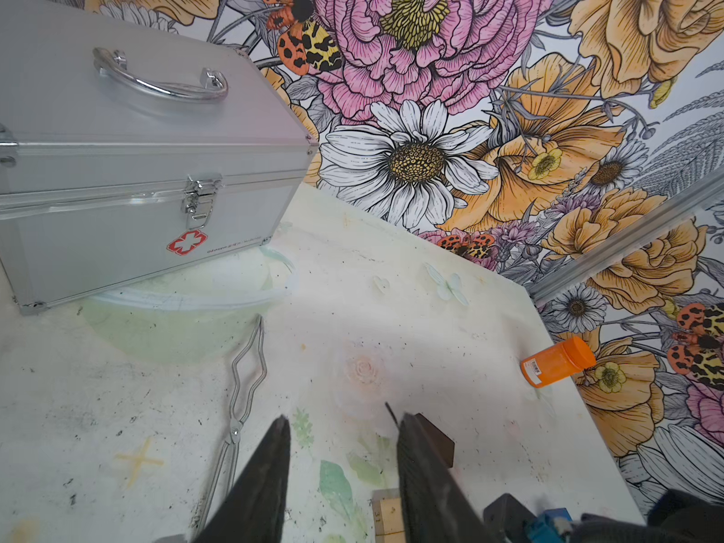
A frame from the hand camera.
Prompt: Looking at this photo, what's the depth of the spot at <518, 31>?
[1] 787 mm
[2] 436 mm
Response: [2]

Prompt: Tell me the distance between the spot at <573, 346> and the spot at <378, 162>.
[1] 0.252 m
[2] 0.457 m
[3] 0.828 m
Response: [2]

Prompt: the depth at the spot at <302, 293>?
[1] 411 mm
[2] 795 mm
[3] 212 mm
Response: [1]

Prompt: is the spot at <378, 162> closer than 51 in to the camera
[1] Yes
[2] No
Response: [1]

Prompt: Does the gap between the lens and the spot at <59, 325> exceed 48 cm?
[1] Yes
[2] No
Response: [2]

